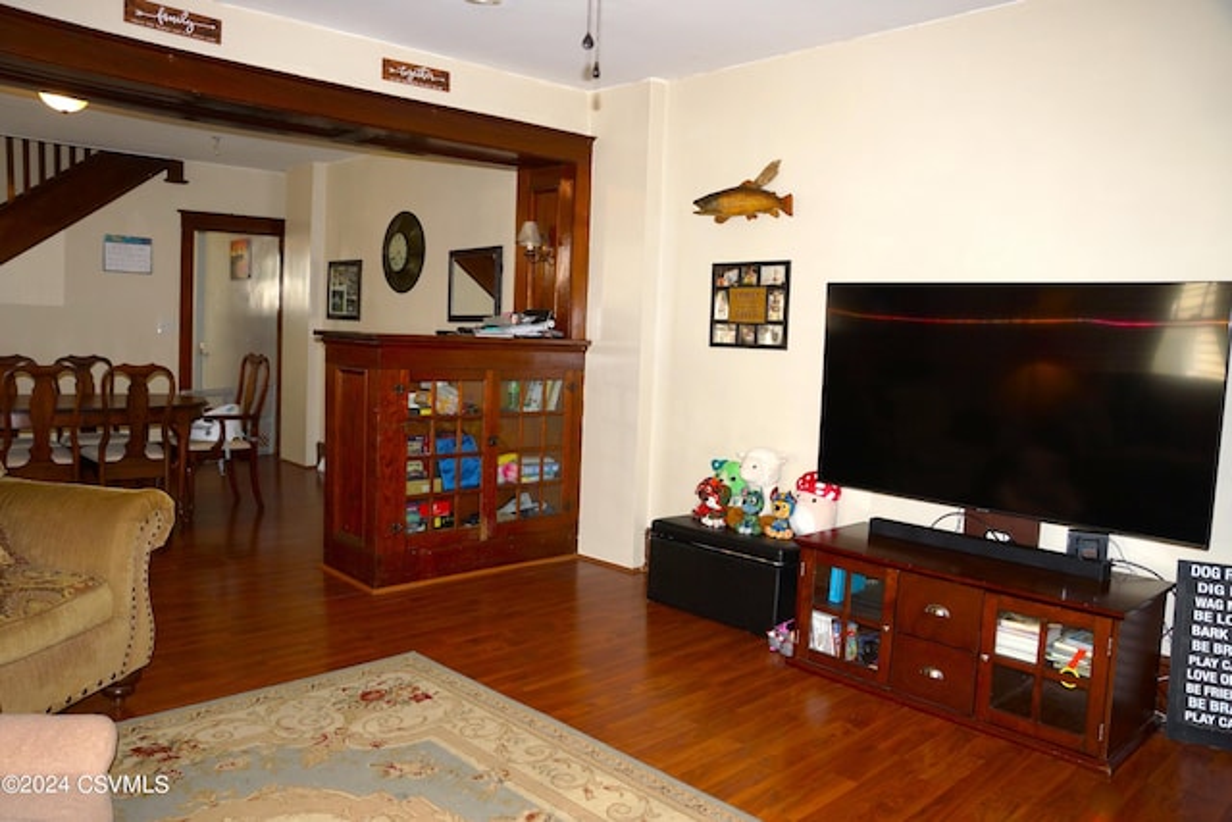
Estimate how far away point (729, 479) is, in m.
4.430
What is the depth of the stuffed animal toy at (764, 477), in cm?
432.4
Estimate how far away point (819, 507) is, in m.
4.129
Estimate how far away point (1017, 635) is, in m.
3.051
